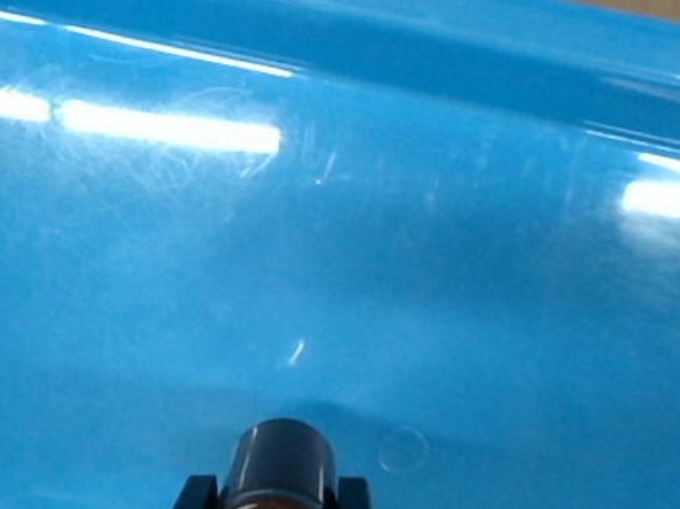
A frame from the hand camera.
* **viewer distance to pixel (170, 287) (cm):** 20
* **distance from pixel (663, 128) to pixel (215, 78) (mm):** 129
